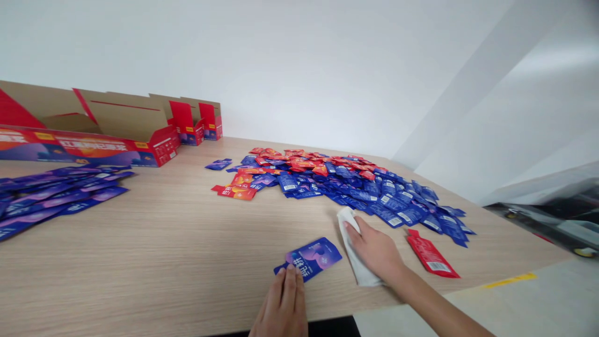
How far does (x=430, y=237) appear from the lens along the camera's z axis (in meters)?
0.418

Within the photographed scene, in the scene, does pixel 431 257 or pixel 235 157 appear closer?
pixel 431 257

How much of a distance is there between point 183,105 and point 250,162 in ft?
1.483

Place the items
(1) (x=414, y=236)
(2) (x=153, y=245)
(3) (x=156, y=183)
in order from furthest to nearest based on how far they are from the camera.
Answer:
(3) (x=156, y=183), (1) (x=414, y=236), (2) (x=153, y=245)

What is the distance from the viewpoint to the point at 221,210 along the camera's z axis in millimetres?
386

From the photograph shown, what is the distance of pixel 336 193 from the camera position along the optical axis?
0.538m

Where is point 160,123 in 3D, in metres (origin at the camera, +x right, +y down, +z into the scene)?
(-0.531, -0.236, 0.569)

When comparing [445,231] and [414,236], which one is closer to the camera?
[414,236]

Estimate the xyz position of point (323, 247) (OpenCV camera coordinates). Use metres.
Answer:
(0.057, 0.228, 0.321)

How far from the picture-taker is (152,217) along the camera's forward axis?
0.338 m

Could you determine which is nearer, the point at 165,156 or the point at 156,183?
the point at 156,183

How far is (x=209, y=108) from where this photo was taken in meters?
0.796

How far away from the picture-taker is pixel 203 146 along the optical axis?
814 millimetres

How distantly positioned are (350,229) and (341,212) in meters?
0.054

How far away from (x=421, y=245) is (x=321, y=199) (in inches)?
11.83

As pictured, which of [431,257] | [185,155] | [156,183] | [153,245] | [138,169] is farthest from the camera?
[185,155]

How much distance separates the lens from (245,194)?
456 mm

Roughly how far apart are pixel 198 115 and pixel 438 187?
140.4 cm

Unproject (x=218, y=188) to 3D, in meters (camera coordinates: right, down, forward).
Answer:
(-0.255, 0.082, 0.474)

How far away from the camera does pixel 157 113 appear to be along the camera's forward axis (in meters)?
0.556

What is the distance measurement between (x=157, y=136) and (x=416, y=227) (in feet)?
3.083

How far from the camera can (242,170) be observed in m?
0.591

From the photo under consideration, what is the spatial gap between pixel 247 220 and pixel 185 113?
0.716 m
